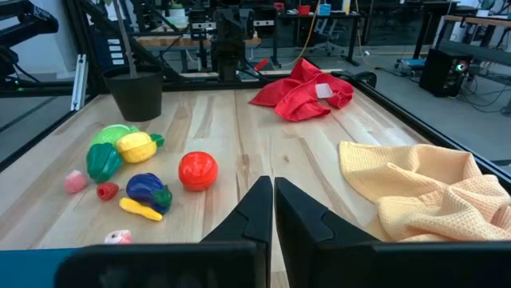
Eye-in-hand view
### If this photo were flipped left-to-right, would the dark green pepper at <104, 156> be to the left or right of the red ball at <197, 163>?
Right.

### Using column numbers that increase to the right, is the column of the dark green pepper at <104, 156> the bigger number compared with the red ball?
No.

